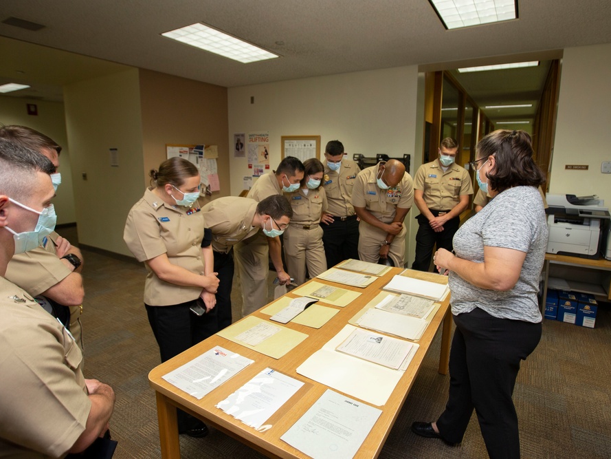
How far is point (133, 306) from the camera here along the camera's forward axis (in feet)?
11.5

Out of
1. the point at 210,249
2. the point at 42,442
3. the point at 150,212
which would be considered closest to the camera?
the point at 42,442

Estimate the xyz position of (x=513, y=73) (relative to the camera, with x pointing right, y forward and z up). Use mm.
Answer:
(3105, 5323, 2329)

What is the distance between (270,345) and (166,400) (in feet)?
1.37

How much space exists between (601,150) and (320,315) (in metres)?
3.41

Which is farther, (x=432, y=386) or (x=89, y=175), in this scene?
(x=89, y=175)

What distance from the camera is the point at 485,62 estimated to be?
386 centimetres

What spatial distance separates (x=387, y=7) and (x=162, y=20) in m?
1.73

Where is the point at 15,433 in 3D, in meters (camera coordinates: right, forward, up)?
(-0.49, 0.57, -0.35)

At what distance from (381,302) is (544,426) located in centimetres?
118

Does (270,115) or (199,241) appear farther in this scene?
(270,115)

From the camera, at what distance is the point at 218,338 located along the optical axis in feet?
4.77

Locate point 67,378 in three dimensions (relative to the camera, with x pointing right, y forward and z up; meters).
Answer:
(-0.46, 0.66, -0.29)

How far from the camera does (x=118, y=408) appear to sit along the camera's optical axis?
6.73 feet

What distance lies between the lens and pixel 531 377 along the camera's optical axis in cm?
244

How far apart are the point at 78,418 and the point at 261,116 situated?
4908 mm

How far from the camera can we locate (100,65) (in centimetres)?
405

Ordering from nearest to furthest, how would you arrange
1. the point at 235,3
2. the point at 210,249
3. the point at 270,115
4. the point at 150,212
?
the point at 150,212, the point at 210,249, the point at 235,3, the point at 270,115

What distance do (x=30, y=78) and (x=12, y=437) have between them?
5.93 meters

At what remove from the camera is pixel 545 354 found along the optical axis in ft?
9.00

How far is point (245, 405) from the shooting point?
1060mm

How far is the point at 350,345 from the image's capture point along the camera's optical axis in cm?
140

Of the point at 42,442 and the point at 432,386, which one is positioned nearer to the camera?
the point at 42,442
